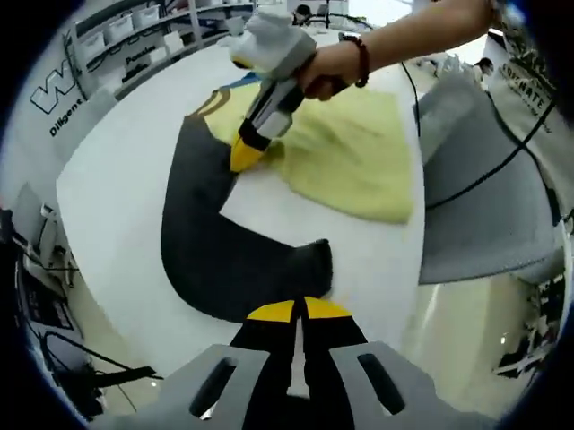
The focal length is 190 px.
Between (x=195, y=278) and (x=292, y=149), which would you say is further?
(x=292, y=149)

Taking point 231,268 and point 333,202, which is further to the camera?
point 333,202

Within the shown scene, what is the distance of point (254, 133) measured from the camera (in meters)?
0.189

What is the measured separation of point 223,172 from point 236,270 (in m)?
0.130

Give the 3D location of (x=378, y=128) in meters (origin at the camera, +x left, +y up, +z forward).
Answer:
(-0.152, 0.151, 0.282)

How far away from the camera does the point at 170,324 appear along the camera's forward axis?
0.153m

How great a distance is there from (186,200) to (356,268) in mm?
217

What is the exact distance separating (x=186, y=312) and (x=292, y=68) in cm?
26.6

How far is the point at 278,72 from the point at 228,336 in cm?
25.5

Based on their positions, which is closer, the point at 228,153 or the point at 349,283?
the point at 349,283

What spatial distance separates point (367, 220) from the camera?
0.205 metres

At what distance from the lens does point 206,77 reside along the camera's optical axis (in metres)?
0.436

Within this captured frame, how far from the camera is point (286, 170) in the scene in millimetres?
236

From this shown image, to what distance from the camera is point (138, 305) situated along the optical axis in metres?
0.159

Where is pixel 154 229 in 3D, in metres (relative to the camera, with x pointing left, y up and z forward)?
(0.180, -0.019, 0.204)

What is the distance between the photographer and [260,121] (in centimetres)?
17.7

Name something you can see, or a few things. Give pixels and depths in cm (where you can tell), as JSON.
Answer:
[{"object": "grey cloth", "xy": [485, 207]}, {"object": "black cable", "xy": [502, 166]}, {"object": "white table", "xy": [116, 207]}, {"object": "yellow garment", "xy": [351, 152], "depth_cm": 25.1}]

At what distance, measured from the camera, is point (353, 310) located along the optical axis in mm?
163
